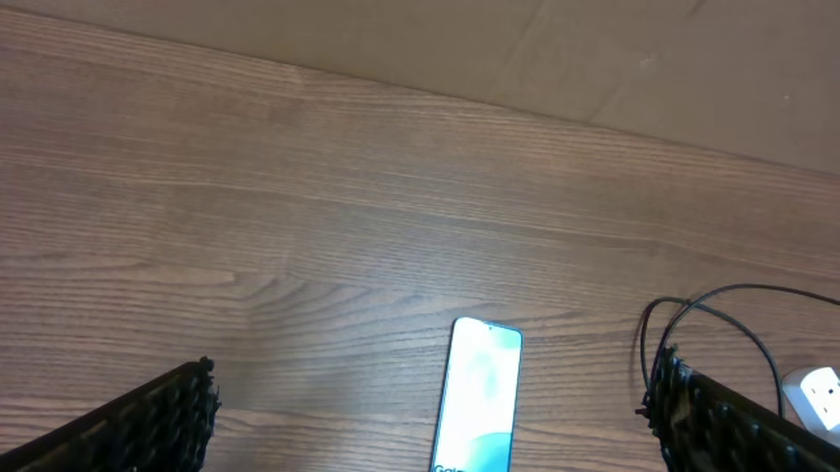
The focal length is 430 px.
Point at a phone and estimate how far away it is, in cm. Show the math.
Position in the image: (474, 439)
Edges: (442, 393), (515, 403)
Span in the image = √((515 − 442)² + (403 − 393)²) = 74 px
Actual span ≈ 7.5 cm
Distance = focal length × actual span / span in the image = 430 × 7.5 / 74 = 43.6 cm
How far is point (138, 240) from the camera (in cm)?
40.3
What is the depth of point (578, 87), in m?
0.509
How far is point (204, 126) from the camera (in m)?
0.453
